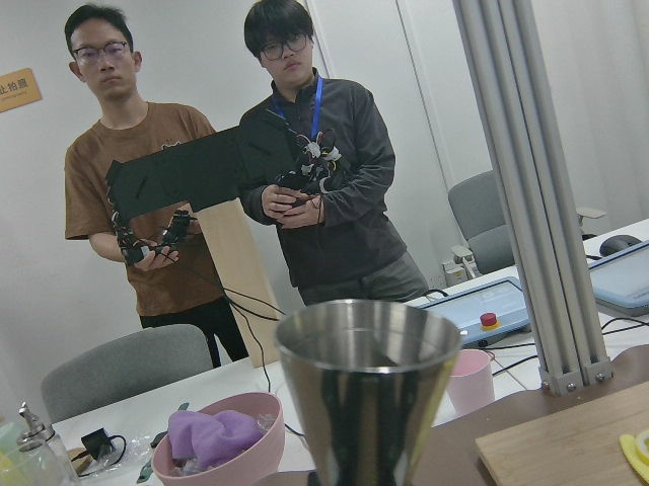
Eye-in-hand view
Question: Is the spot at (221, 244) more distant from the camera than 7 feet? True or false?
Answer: False

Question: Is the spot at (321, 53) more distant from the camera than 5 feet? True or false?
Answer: True

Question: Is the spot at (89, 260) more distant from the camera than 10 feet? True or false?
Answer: False

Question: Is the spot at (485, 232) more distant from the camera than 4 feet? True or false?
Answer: True

